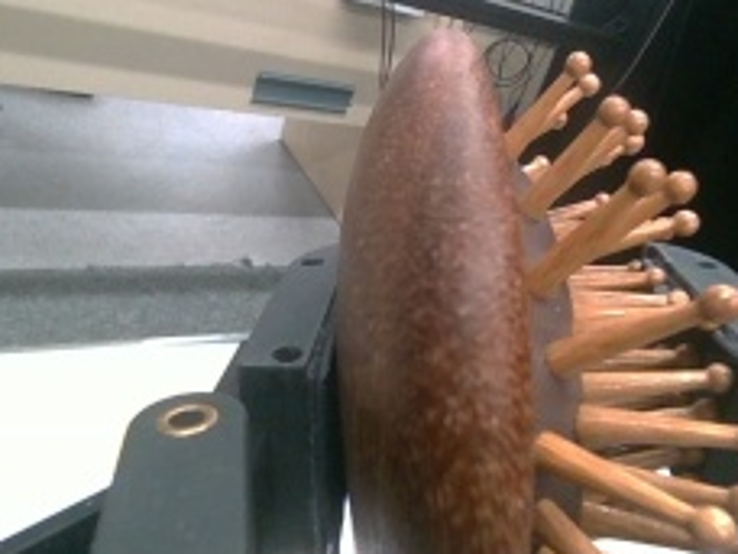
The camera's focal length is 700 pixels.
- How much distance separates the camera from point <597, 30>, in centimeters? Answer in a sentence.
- From where the picture was taken, point <597, 30> is about 120.5 centimeters away.
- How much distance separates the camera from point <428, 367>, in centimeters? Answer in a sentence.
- From where the picture was taken, point <428, 367> is about 7.1 centimeters away.
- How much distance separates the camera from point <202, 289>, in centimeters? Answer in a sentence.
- From where the picture was taken, point <202, 289> is about 144.4 centimeters away.
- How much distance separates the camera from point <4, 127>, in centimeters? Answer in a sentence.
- From where the picture was taken, point <4, 127> is about 168.8 centimeters away.
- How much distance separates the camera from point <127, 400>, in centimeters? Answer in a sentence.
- From where the picture was taken, point <127, 400> is about 35.9 centimeters away.
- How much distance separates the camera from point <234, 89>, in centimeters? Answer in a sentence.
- From where the picture was taken, point <234, 89> is about 136.6 centimeters away.
